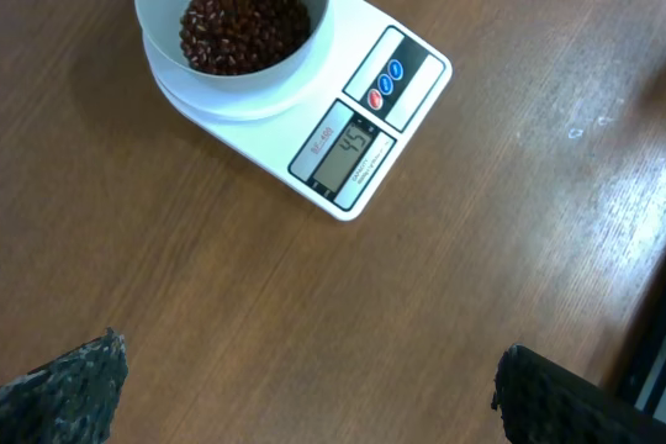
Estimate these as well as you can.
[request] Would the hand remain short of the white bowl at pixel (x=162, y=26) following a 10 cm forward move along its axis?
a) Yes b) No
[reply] a)
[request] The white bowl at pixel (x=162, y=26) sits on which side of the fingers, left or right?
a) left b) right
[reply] a)
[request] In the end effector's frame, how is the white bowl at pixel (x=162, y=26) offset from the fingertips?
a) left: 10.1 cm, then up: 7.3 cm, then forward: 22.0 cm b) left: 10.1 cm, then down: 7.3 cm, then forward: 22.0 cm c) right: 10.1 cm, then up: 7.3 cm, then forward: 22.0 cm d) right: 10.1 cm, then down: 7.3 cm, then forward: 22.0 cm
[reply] a)
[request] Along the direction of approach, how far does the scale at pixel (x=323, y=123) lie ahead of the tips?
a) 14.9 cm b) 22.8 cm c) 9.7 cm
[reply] b)
